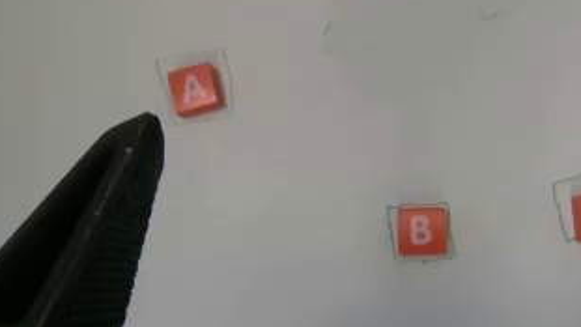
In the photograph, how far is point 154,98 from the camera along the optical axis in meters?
0.425

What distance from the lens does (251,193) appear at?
40.8 centimetres

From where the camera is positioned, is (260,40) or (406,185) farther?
(260,40)

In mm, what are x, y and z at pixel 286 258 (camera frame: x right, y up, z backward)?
(-1, -63, -400)

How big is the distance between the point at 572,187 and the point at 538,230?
36 mm

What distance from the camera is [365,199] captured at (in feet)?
1.303

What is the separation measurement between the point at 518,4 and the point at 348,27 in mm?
116

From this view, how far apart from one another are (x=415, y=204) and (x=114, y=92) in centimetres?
22.1

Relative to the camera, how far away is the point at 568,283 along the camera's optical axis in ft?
1.223

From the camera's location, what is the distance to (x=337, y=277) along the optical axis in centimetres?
39.4

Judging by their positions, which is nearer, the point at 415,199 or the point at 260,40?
the point at 415,199

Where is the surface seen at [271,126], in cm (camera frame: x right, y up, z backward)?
(-1.1, 2.5, -41.2)

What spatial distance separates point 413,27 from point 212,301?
0.229 m

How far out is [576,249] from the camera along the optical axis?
0.375 metres

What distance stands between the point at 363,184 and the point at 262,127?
0.078m

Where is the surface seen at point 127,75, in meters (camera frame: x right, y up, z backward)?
(-0.112, 0.061, -0.430)

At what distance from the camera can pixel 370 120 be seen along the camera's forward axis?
1.322 feet

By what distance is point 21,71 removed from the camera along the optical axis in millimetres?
443

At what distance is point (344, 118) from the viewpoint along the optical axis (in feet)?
1.330

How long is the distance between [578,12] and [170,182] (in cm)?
29.9
